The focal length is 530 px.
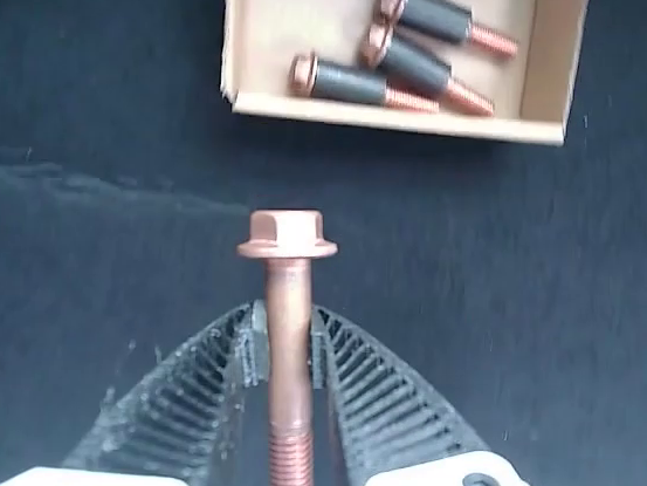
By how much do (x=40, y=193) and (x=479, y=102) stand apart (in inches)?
7.97

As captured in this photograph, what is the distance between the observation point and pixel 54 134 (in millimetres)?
238

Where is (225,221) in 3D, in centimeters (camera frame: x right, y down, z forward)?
(-4.7, -1.0, 25.4)

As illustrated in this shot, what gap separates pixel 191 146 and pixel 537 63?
0.533 ft

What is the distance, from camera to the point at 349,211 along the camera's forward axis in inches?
10.20

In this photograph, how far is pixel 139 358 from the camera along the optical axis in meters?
0.26

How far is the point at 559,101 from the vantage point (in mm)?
234

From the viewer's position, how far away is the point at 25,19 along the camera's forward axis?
228 millimetres

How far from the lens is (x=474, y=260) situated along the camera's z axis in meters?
0.27

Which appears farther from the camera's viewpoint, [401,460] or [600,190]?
[600,190]

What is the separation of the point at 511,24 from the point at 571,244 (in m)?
0.12

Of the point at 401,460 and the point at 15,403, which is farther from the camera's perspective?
the point at 15,403

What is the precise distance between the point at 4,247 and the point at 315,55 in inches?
6.45

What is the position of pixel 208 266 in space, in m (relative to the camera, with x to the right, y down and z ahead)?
(-0.055, 0.011, 0.256)

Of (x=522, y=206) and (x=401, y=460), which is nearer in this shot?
(x=401, y=460)

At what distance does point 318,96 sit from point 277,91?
0.02 metres

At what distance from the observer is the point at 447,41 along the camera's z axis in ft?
0.78

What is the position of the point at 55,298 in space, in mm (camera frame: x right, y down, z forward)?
(-125, 26, 251)

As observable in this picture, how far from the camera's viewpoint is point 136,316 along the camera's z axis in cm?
25.7

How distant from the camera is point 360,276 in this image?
0.870 ft

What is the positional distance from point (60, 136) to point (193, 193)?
0.06m
